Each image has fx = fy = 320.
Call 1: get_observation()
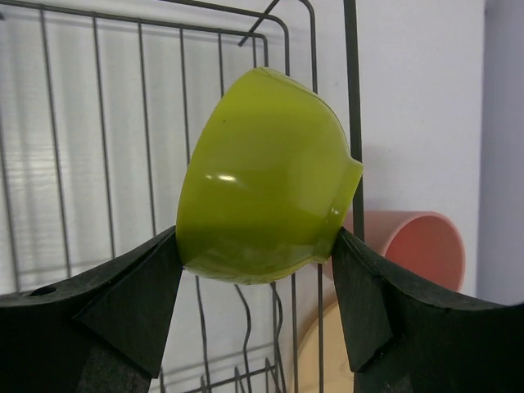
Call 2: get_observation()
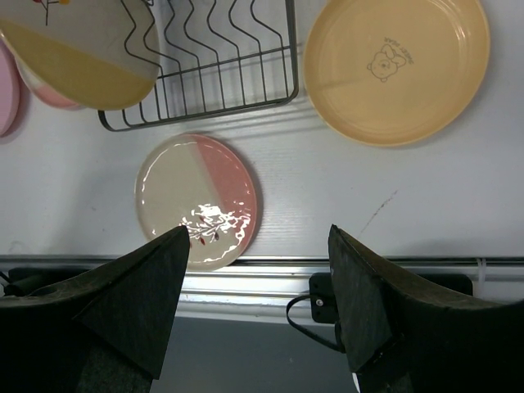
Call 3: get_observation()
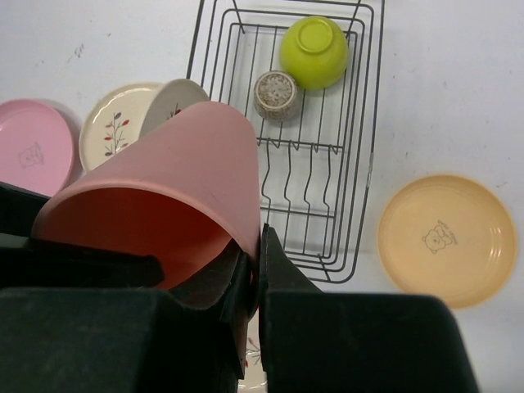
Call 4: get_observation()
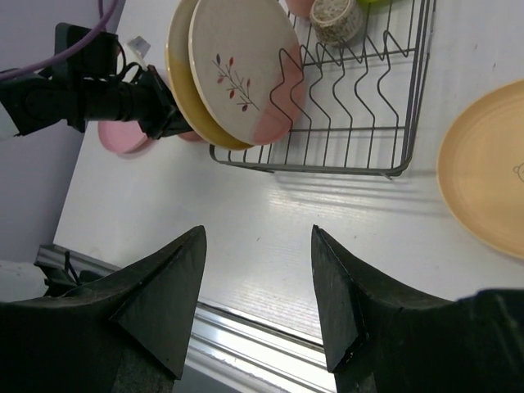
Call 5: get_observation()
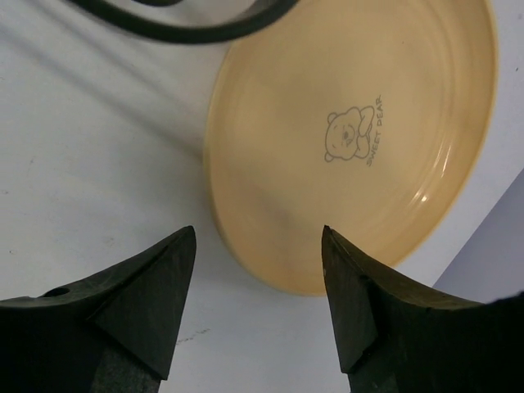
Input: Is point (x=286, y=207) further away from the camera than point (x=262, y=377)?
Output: no
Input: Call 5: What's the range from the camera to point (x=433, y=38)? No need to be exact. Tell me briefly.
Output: Estimated at 192 millimetres.
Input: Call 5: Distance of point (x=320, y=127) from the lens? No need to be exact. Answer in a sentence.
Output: Point (x=320, y=127) sits about 185 millimetres away.
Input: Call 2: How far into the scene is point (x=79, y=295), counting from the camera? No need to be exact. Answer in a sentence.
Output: It's 70 millimetres away.
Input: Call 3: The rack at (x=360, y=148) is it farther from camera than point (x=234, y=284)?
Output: yes
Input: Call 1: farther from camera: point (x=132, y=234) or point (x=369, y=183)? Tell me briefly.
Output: Point (x=369, y=183).
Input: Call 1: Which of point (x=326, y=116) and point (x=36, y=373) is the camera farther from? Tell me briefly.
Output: Looks like point (x=326, y=116).
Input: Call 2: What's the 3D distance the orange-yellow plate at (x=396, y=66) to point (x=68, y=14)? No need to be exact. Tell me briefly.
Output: Close to 372 millimetres.
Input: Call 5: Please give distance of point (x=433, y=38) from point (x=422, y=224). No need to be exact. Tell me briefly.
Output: 126 millimetres
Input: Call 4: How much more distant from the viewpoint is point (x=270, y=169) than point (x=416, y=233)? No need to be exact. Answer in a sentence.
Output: My estimate is 106 millimetres.
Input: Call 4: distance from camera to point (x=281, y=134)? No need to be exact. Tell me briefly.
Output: About 465 millimetres.
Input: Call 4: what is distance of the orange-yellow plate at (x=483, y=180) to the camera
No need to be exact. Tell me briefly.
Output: Estimated at 360 millimetres.
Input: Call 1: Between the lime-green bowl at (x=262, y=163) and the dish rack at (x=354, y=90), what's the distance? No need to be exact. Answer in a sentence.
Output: It's about 124 millimetres.
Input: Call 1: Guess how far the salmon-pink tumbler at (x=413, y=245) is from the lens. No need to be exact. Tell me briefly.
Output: 259 millimetres or so.
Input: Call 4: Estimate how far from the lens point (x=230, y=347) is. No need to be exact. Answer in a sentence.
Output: Its depth is about 471 millimetres.
